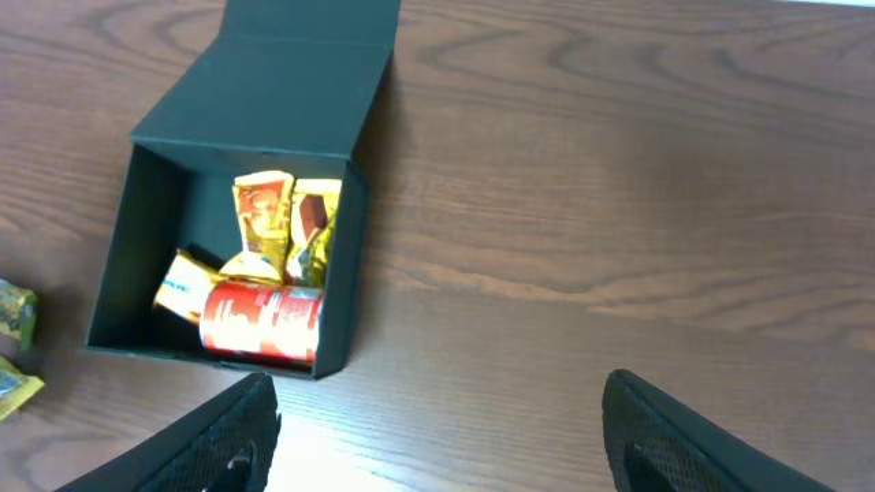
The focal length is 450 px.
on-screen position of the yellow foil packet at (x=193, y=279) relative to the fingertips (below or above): above
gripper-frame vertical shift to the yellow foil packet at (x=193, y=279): down: 133 mm
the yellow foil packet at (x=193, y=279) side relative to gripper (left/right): left
